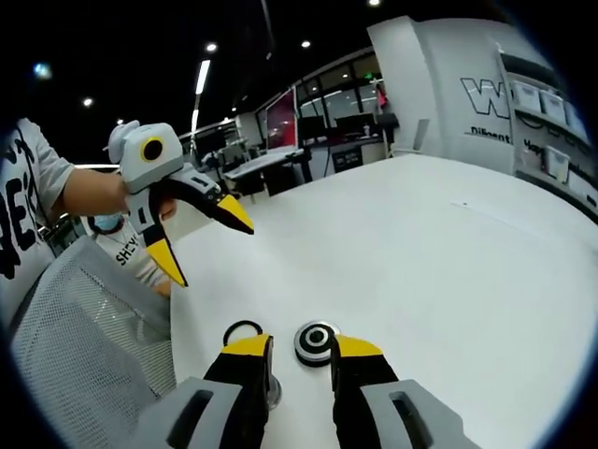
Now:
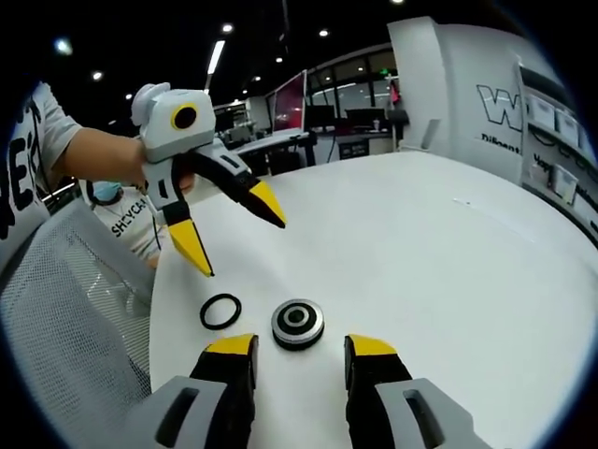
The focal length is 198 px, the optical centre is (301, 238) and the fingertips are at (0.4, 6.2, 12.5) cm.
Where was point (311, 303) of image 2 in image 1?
[329, 323]
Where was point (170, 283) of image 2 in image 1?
[188, 312]
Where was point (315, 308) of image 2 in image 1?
[333, 327]
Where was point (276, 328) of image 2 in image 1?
[298, 348]
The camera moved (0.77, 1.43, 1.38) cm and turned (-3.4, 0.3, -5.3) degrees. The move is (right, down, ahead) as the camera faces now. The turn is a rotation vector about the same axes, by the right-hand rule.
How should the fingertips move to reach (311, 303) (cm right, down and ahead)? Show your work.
Same point in image 1: (329, 323)
Lens distortion: small
Corrected for the turn = (329, 323) rotated by (3.4, -0.3, 5.3) degrees = (320, 311)
Disparity in x = 320 - 311 = 9 px, too small to triangulate
Estimated depth ≈ 15.2 cm
Right of the camera ≈ 0.8 cm
Down from the camera ≈ 5.2 cm
Offset = (right, down, depth) - fingertips = (0.8, 5.2, 15.2) - (0.4, 6.2, 12.5) = (0.4, -1.0, 2.7) cm
Between the fingers? no
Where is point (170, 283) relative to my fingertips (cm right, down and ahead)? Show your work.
Same point in image 1: (188, 312)
Lens distortion: too large to triangulate
Estimated depth ≈ 21.6 cm
Right of the camera ≈ -17.3 cm
Down from the camera ≈ 6.0 cm
Offset = (right, down, depth) - fingertips = (-17.3, 6.0, 21.6) - (0.4, 6.2, 12.5) = (-17.7, -0.2, 9.1) cm
Between the fingers? no
